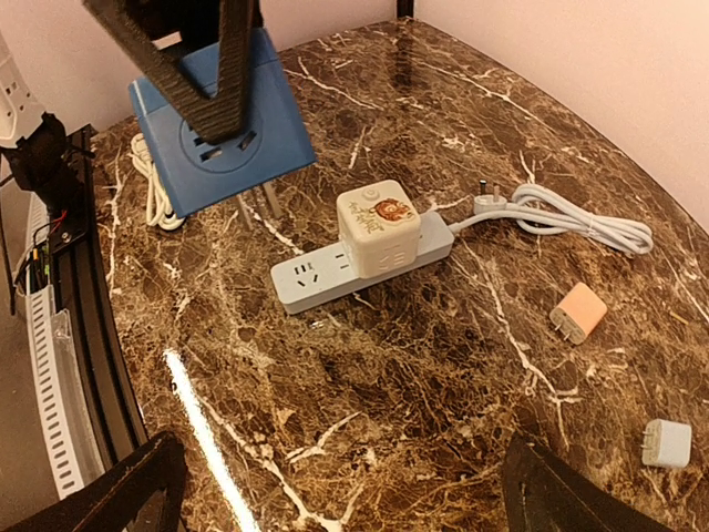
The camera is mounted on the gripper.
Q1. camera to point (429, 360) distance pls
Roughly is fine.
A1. About 32 cm.

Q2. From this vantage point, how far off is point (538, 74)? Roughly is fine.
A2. Depth: 55 cm.

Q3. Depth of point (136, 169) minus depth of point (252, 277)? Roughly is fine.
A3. 11 cm.

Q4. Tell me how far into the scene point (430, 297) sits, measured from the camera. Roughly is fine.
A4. About 35 cm from the camera.

